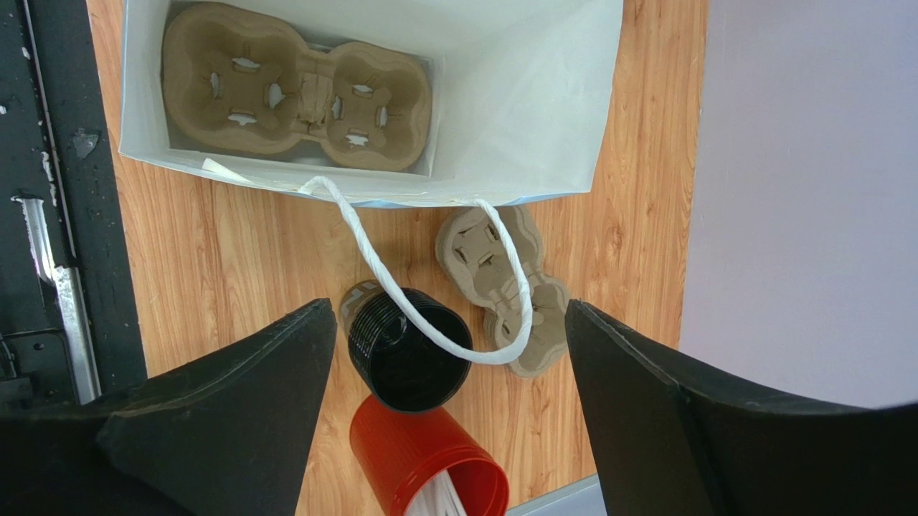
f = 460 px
The approach-axis offset between the TCP and the coffee cup at (408,365) is 10.8 cm.
The gap between the jaw tips and the spare tray at (500,284) is about 34.1 cm.
For the fingertips to be even with the red cup at (425,478), the arm must advance 1.7 cm.
